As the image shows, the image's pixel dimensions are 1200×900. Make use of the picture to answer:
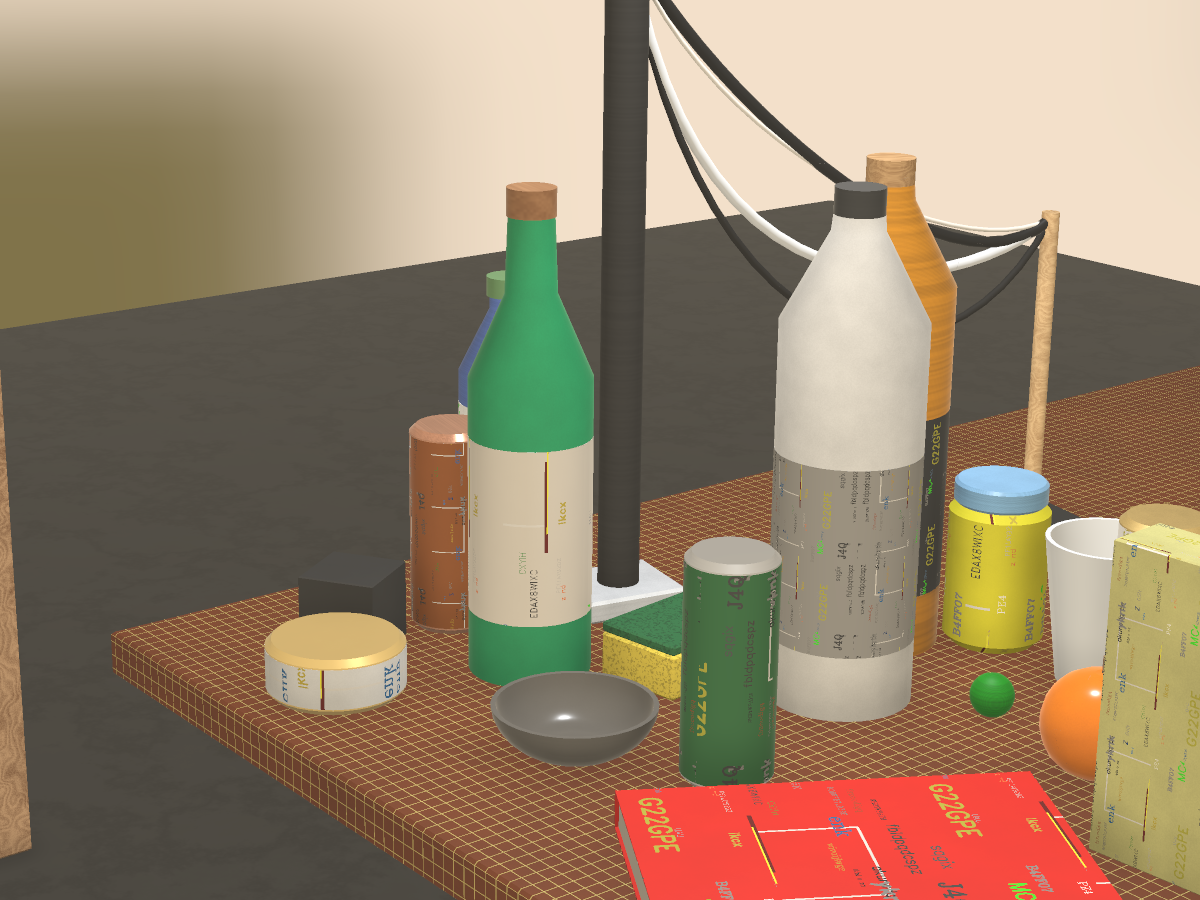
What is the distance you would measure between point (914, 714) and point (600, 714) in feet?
0.620

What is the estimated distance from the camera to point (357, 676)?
137.7cm

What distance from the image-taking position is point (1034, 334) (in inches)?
65.80

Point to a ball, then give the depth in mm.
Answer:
[992,694], 1379 mm

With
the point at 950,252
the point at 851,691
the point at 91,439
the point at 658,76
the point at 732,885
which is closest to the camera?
the point at 732,885

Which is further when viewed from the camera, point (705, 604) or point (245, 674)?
point (245, 674)

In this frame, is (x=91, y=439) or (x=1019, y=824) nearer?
(x=1019, y=824)

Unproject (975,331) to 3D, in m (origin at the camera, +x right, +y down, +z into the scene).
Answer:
(0.964, -0.304, 6.033)

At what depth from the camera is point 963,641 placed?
4.887ft

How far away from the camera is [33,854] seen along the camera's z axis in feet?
10.529

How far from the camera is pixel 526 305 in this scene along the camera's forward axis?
1.377 meters

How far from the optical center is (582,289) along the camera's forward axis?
21.069 feet

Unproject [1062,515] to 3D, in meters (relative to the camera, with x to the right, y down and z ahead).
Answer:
(0.335, 0.048, 1.705)

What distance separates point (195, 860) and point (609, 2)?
2021 mm

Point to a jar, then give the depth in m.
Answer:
(996,559), 1.465 m

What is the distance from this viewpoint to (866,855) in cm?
117.5

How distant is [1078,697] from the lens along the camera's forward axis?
4.228 feet

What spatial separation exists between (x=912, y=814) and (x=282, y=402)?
4215 mm

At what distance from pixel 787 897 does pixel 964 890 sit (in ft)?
0.286
